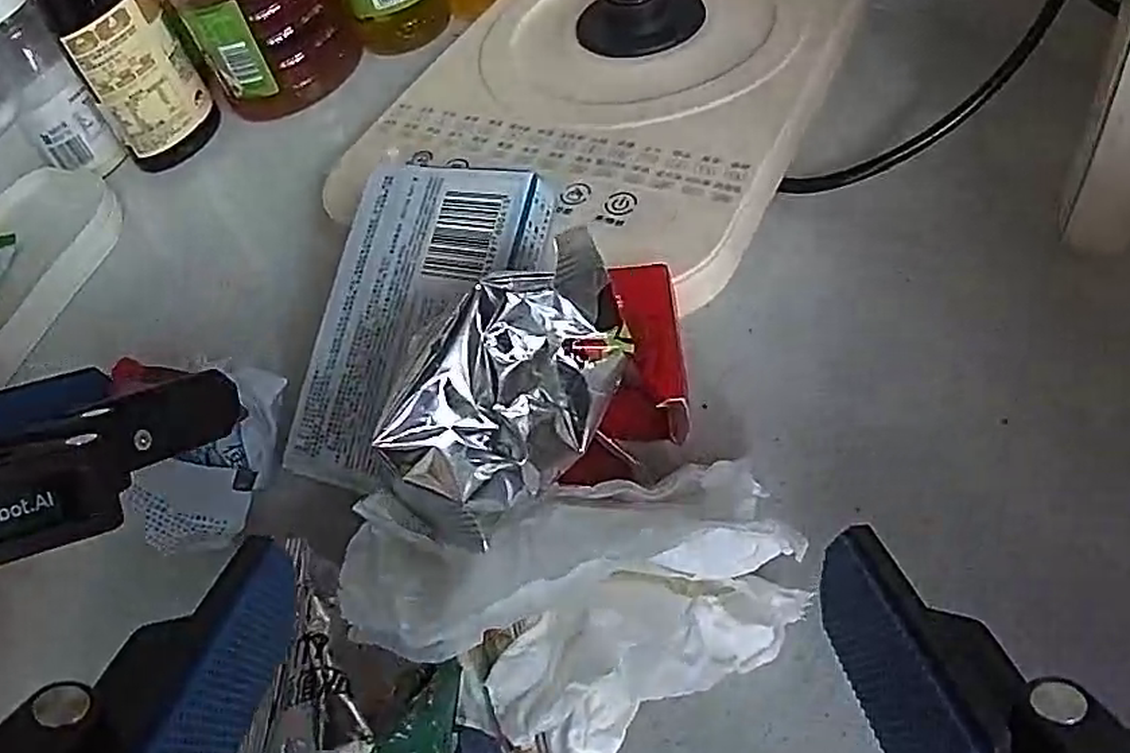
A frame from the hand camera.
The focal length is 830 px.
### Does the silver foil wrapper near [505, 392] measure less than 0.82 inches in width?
Nope.

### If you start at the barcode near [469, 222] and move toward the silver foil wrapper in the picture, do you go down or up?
Down.

